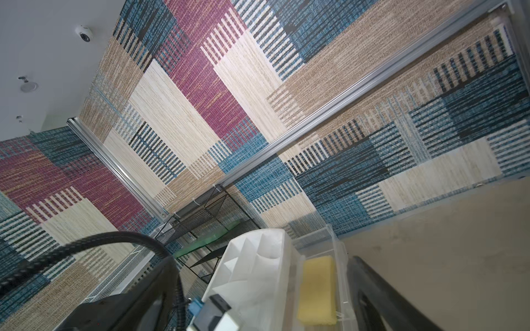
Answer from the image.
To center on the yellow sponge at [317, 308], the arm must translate right.
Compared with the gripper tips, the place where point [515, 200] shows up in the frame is higher.
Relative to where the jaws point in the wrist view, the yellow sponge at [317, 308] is 28.8 cm down.
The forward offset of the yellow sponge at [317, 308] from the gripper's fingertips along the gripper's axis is 13.4 cm.
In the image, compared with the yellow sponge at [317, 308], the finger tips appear higher.
